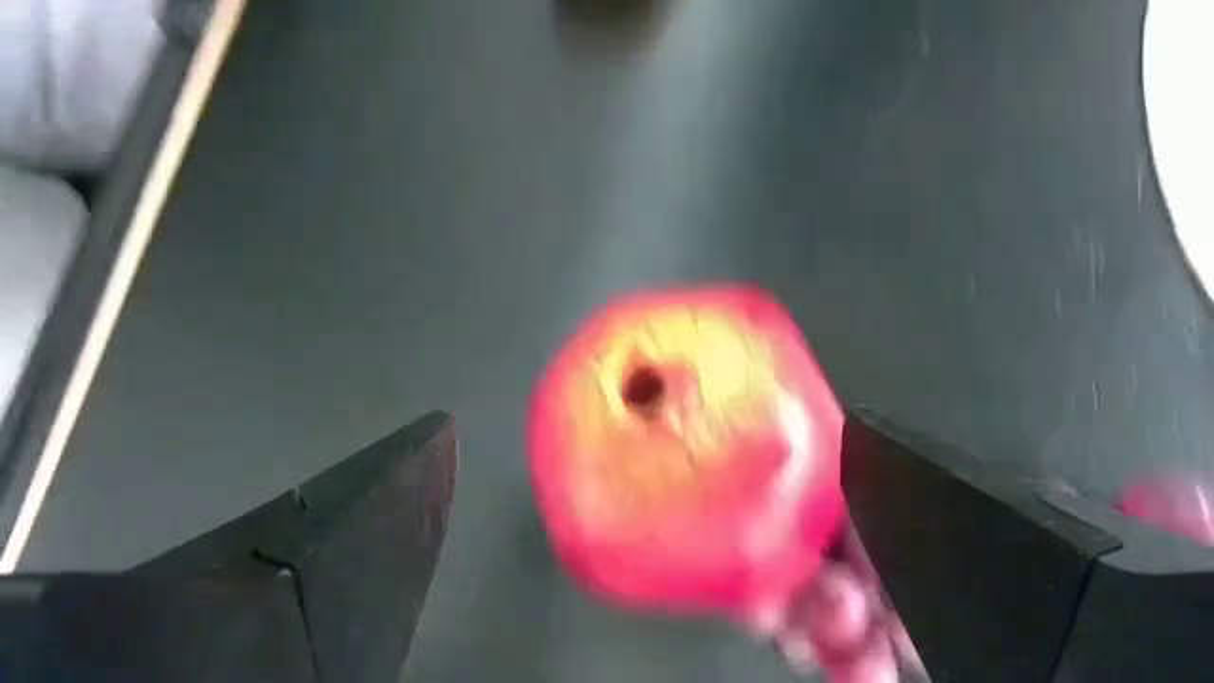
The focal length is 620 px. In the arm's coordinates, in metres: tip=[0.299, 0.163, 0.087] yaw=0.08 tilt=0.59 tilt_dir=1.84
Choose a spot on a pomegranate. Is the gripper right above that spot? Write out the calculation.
Pomegranate: pixel (683, 446)
Where the gripper would land: (666, 448)
Gap right in the image: about 0.004 m
Gap up in the image: about 0.000 m
Image right, in the arm's axes = (cos(yaw), sin(yaw)) = (cos(0.08), sin(0.08)) = (0.997, 0.080)
Image up, in the arm's axes = (-sin(yaw), cos(yaw)) = (-0.080, 0.997)
Move = gap right * image right + gap up * image up = 0.004 * (0.997, 0.080) + 0.000 * (-0.080, 0.997) = (0.004, 0.000) m
Target = tip + move = (0.299, 0.163) + (0.004, 0.000) = (0.303, 0.163) m
Length of the move = sqrt(0.004^2 + 0.000^2) = 0.004 m
Lined up (within 0.02 m)? 0.004 < 0.02, so yes
